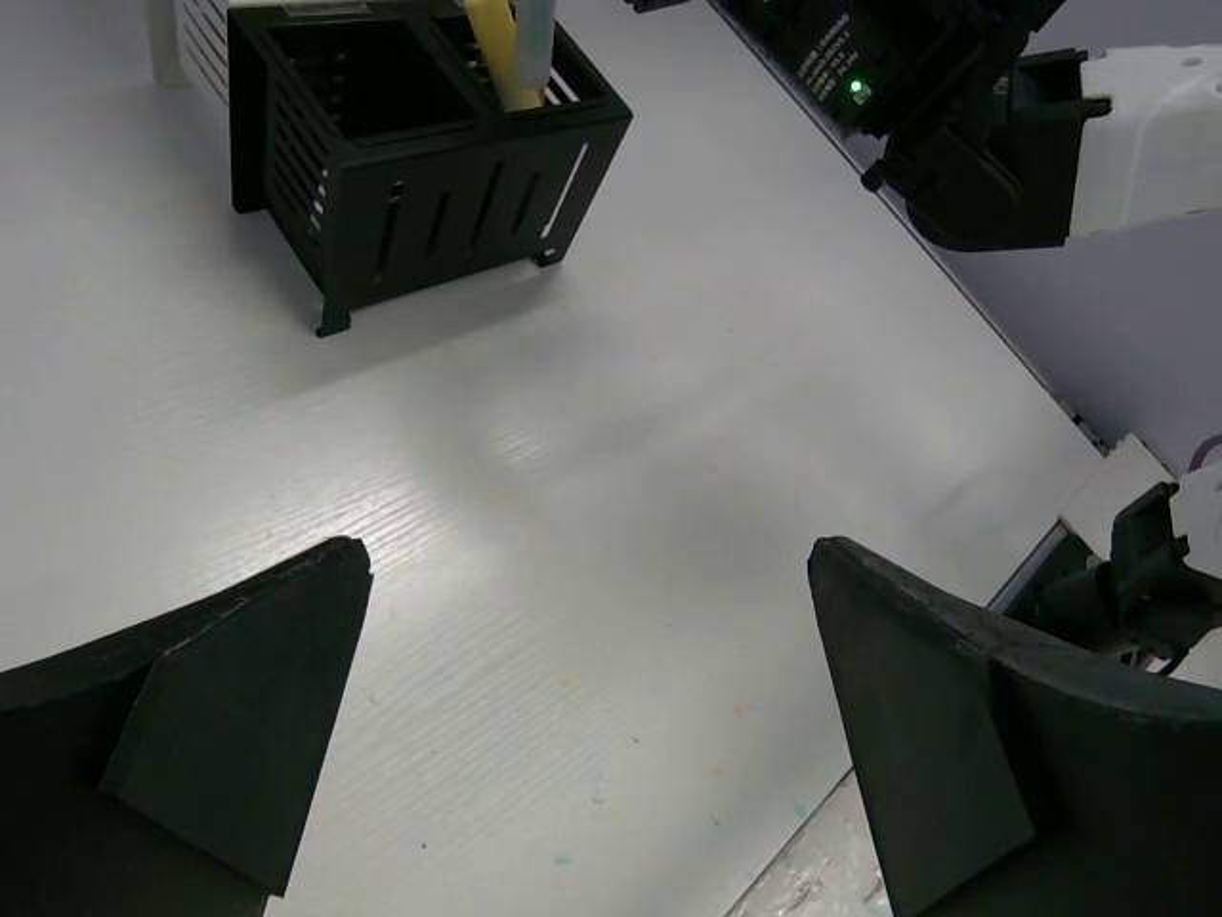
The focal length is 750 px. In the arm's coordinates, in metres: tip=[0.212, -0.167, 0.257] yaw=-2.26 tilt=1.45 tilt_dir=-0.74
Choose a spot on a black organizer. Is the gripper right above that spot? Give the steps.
Black organizer: at (384, 157)
Going straight down, the gripper lands at: (401, 763)
Error right in the image: about -0.062 m
Error up in the image: about 0.238 m
Image right, in the arm's axes = (cos(yaw), sin(yaw)) = (cos(-2.26), sin(-2.26)) = (-0.636, -0.772)
Image up, in the arm's axes = (-sin(yaw), cos(yaw)) = (0.772, -0.636)
Move = error right * image right + error up * image up = -0.062 * (-0.636, -0.772) + 0.238 * (0.772, -0.636) = (0.223, -0.104) m
New position = tip + move = (0.212, -0.167) + (0.223, -0.104) = (0.435, -0.271) m
Length of the move = sqrt(0.223^2 + (-0.104)^2) = 0.246 m
Lined up (within 0.02 m)? 0.246 >= 0.02, so no
